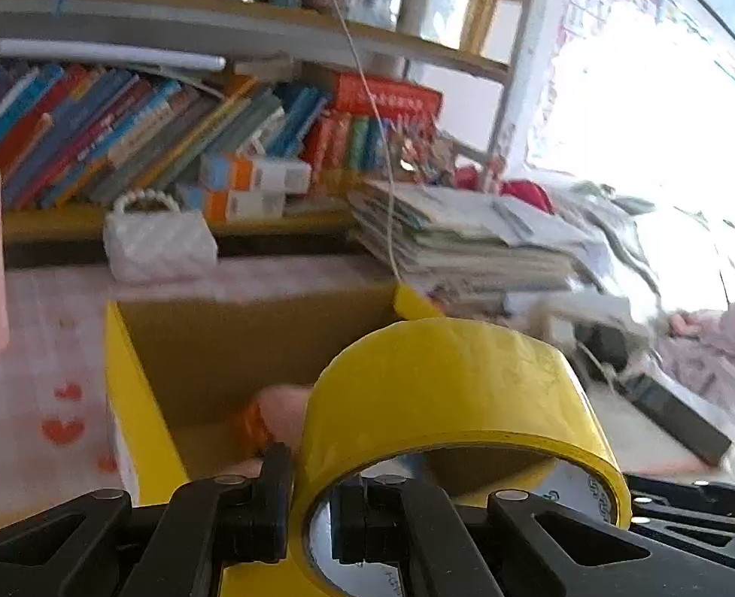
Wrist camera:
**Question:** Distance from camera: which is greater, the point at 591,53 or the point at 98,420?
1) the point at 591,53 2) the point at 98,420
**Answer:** 1

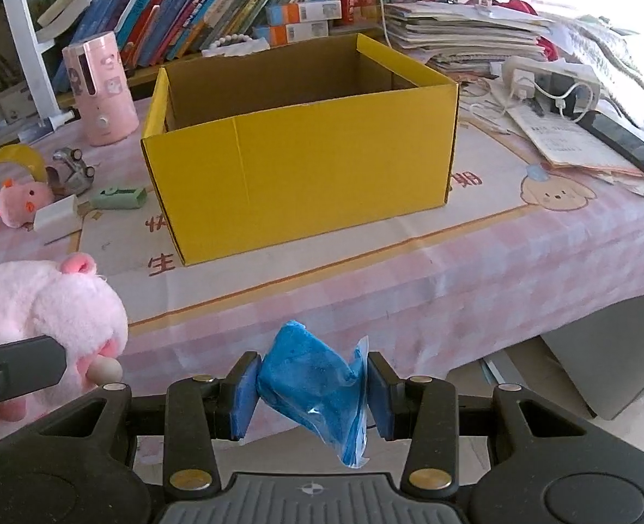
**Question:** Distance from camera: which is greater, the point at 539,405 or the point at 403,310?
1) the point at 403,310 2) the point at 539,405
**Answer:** 1

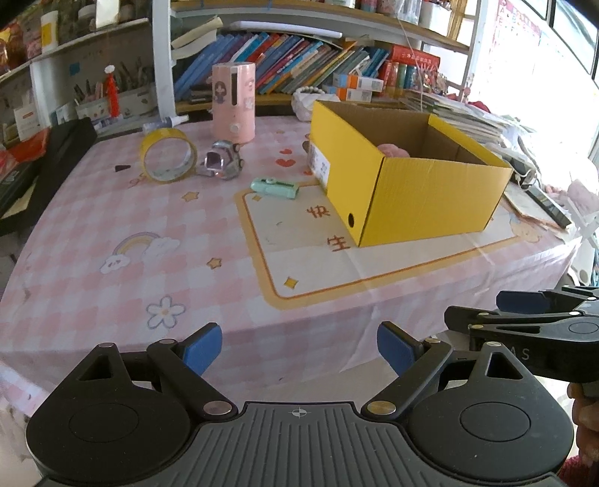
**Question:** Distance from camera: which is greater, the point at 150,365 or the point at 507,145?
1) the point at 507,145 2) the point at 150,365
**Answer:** 1

